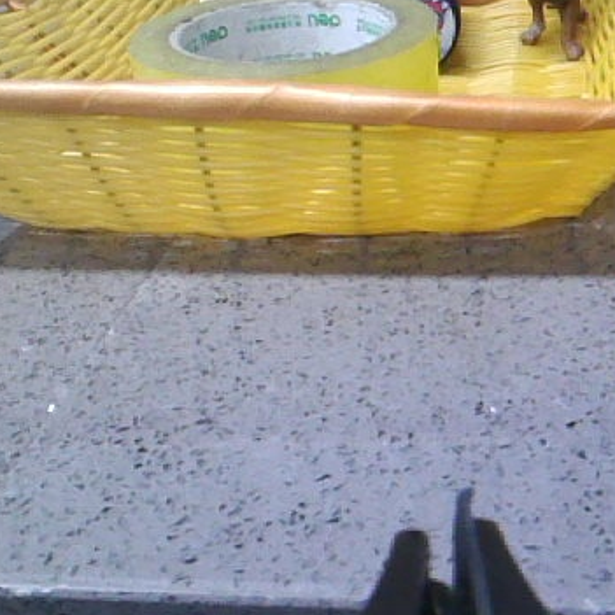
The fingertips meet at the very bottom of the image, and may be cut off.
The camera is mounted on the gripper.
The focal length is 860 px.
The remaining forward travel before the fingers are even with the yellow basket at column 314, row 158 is 17.2 cm.
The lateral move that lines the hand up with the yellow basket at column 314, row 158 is 4.1 cm left.
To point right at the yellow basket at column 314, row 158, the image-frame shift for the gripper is up.
